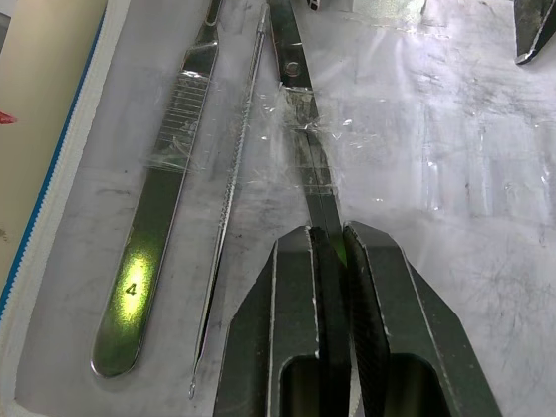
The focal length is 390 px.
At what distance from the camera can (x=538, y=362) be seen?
0.104 m

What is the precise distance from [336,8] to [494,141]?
0.072 m

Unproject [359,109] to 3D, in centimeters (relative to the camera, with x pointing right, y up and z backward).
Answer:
(2.6, 3.2, -12.6)

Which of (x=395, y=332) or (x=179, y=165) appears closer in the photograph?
(x=395, y=332)

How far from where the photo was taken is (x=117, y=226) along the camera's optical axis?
10.8 centimetres

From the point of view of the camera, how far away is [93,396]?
0.311ft

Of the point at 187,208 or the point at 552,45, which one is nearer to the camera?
the point at 187,208

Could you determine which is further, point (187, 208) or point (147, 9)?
point (147, 9)

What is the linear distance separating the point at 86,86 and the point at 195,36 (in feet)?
0.125

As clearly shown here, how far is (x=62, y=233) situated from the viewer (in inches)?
4.18

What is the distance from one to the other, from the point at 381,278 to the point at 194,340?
53 mm

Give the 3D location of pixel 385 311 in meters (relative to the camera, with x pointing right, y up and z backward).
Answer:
(0.018, -0.017, -0.063)

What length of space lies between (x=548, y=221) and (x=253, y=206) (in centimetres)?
9.2

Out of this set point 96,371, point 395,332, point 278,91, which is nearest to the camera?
point 395,332

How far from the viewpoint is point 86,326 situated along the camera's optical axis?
100 mm

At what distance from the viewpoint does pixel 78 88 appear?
117 mm

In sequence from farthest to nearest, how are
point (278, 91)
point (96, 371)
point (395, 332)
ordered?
point (278, 91) > point (96, 371) > point (395, 332)

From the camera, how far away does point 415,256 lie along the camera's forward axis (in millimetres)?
111

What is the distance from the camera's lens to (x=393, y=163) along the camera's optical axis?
0.118 metres

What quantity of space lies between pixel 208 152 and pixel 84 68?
0.153ft

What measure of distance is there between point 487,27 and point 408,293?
0.418ft

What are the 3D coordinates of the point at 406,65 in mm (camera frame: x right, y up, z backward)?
(44, 50, -134)

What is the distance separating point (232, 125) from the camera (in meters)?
0.119
